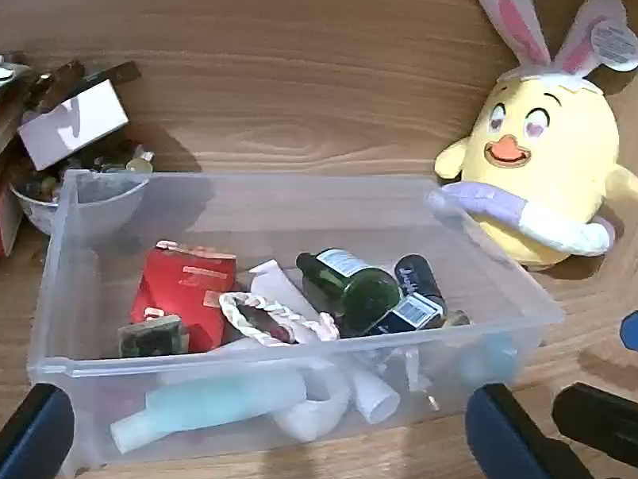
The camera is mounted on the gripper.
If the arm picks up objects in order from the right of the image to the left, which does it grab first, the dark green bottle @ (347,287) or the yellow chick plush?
The yellow chick plush.
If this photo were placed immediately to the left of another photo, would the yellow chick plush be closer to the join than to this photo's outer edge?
Yes.
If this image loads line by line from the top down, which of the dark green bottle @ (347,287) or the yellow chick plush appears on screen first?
The yellow chick plush.
